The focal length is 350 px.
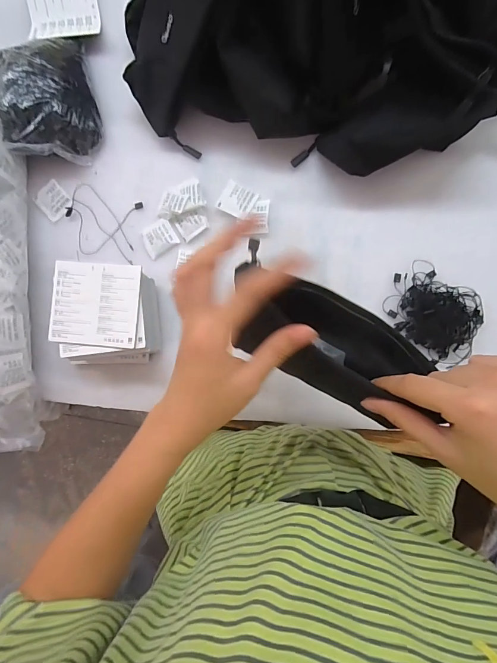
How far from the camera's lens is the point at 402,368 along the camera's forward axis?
265 millimetres

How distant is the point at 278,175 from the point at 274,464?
33.2 cm

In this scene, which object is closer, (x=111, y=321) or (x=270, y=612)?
(x=270, y=612)

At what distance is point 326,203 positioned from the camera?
427 mm

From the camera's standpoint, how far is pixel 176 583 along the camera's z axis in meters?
0.273

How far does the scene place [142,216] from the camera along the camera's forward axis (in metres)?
0.449

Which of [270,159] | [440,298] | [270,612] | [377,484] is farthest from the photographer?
[270,159]

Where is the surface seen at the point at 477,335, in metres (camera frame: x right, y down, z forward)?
(0.258, 0.005, 0.397)

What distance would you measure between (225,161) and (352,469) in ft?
1.243

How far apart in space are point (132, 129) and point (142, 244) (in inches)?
5.74

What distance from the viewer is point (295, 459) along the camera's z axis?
0.339m

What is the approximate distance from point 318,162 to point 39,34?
0.400 m

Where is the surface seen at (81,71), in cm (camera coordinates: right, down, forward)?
(-20.9, -32.7, 44.3)

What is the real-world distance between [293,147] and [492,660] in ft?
1.548

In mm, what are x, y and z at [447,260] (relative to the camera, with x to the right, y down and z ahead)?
(228, -81, 404)

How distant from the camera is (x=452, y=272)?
402 millimetres

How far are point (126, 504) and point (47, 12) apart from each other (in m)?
0.610

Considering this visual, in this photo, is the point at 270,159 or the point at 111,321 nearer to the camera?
the point at 111,321

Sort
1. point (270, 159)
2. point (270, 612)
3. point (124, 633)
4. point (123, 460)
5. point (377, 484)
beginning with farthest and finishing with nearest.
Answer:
point (270, 159)
point (377, 484)
point (123, 460)
point (124, 633)
point (270, 612)

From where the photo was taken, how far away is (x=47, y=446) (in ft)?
4.172

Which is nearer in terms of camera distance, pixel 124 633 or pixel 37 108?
pixel 124 633

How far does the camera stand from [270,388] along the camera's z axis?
0.416 metres

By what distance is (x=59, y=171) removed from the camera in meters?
0.461
